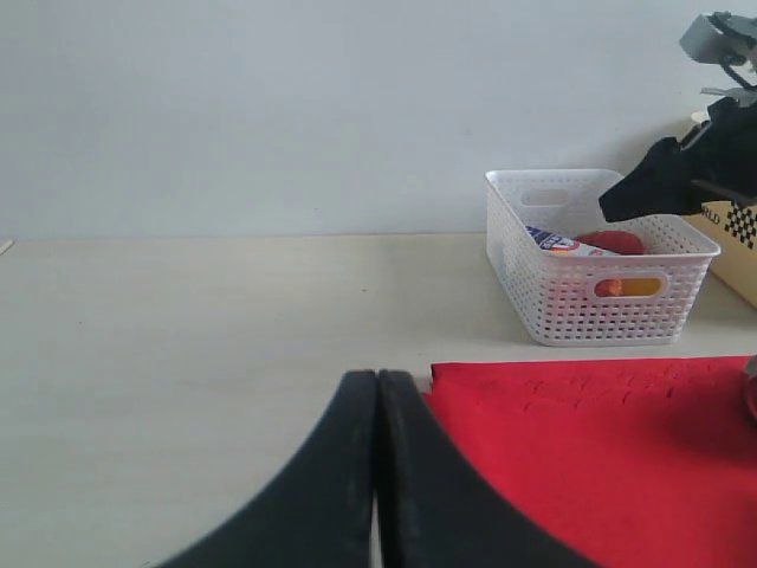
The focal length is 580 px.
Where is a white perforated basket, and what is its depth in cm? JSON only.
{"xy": [550, 286], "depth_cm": 45.3}
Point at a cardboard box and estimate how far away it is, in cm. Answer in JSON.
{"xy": [729, 224], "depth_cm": 56.2}
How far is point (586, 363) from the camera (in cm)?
45.1
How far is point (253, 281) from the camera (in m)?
0.58
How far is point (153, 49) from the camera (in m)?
0.57
